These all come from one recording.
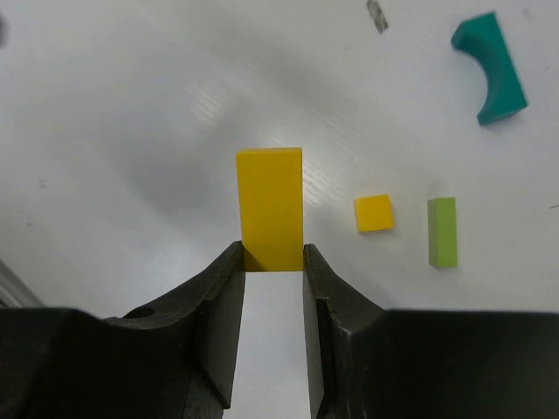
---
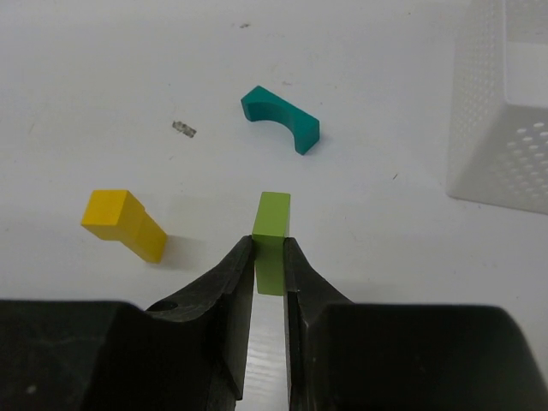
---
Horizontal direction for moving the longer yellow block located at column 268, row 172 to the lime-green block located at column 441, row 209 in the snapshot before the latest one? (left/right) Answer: right
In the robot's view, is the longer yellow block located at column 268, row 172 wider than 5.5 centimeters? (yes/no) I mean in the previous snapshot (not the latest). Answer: No
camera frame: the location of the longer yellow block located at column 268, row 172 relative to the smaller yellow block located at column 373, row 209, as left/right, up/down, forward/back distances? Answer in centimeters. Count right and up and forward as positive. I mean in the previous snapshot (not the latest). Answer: -7.0, 1.5, -12.2
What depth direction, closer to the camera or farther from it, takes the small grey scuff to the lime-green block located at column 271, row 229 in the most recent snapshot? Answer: closer
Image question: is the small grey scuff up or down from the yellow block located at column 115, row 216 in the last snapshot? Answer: up
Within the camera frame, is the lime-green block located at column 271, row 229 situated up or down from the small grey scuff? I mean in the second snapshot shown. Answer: down
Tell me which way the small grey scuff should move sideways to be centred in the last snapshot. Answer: right
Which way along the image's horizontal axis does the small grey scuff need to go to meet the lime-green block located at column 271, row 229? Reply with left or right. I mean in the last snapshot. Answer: right
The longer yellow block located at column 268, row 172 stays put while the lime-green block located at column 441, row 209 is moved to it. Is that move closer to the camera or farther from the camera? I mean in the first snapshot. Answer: closer
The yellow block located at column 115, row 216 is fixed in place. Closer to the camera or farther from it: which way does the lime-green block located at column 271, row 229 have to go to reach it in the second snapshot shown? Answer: farther
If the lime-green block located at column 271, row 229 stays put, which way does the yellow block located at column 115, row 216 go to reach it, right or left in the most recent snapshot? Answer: right
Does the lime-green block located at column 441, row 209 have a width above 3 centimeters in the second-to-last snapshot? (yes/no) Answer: No
